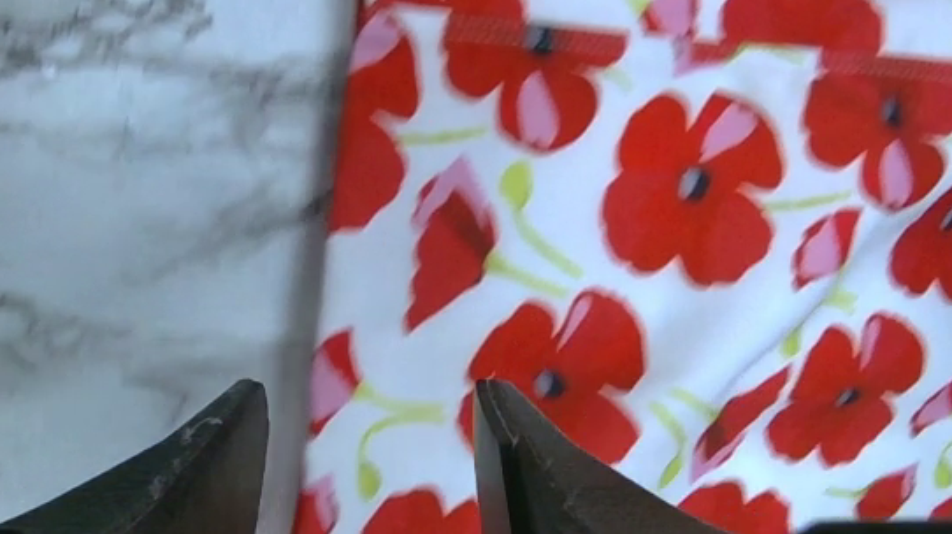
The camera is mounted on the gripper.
Question: How far are the tips of the gripper jaws from the poppy-print skirt? (Unit: cm) No need to be exact. Don't use digits.
Answer: Seventeen centimetres.

